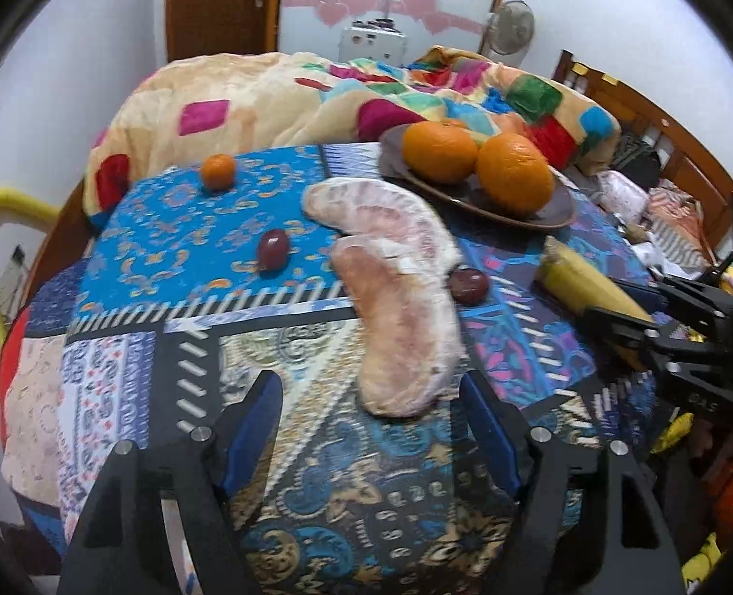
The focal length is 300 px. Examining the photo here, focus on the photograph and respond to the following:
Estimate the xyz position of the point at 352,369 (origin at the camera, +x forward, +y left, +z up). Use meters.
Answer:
(0.130, 0.006, -0.032)

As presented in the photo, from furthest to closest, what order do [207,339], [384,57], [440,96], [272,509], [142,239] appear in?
[384,57] > [440,96] > [142,239] > [207,339] > [272,509]

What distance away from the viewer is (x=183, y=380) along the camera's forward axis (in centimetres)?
11.5

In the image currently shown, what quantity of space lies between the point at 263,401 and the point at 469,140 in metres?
0.226

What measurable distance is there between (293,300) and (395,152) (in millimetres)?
166

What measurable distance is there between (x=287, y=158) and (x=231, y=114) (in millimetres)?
263

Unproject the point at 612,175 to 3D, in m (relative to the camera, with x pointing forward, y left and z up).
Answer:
(0.669, -0.823, 0.411)

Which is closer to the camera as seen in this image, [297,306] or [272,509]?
[272,509]

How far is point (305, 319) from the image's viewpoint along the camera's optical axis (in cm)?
14.4

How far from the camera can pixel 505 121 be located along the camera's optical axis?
515 mm

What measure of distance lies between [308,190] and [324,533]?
19.9 centimetres

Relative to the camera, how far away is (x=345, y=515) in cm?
8.9

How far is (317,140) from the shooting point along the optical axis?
39.0 cm

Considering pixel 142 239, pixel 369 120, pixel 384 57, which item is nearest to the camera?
pixel 142 239

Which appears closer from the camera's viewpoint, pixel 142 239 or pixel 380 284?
pixel 380 284

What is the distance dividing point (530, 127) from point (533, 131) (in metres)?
0.015

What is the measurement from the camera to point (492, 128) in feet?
1.651

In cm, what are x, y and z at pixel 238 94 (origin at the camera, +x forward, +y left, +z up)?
(40.5, 23.4, 36.7)

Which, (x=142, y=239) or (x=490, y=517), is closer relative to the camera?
(x=490, y=517)

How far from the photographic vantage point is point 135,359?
11.6 centimetres

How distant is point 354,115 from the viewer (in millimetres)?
390

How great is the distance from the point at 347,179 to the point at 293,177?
5.8 cm

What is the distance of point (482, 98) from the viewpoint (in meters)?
0.650
